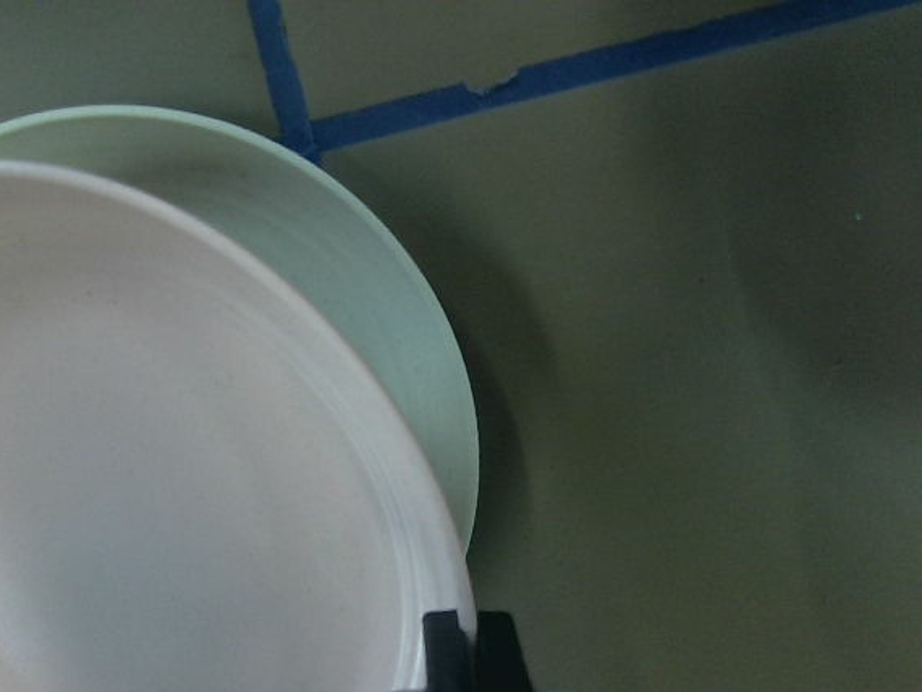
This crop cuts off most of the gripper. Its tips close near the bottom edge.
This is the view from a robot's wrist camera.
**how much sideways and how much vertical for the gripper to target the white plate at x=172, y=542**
Left by 0.070 metres; up by 0.018 metres.

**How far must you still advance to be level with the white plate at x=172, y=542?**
0.024 metres.

